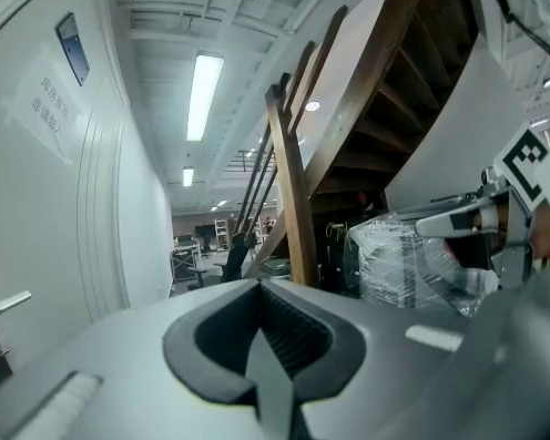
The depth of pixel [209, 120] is 179.1 centimeters.
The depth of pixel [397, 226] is 67.9 centimeters.
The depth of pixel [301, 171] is 120.5 centimeters.
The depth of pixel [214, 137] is 222.4 centimeters.
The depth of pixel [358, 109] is 75.8 centimeters.
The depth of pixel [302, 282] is 116.9 centimeters.
